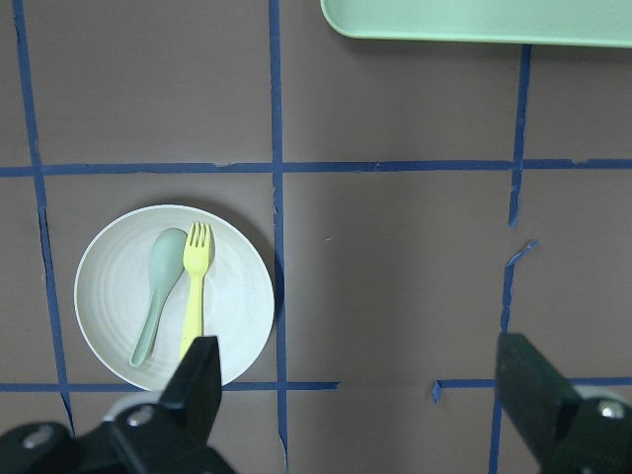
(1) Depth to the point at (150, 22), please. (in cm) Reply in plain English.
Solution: Looking through the camera, the point at (150, 22) is about 43cm away.
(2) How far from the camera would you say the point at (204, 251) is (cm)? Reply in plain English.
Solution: In this image, the depth of the point at (204, 251) is roughly 46cm.
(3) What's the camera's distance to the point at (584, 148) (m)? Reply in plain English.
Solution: Looking through the camera, the point at (584, 148) is about 0.46m away.
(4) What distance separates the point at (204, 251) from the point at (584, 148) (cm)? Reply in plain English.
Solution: As the crow flies, the point at (204, 251) to the point at (584, 148) is 39cm.
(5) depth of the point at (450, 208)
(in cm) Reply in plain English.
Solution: In camera coordinates, the point at (450, 208) has a depth of 47cm.
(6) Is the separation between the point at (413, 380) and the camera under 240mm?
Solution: No.
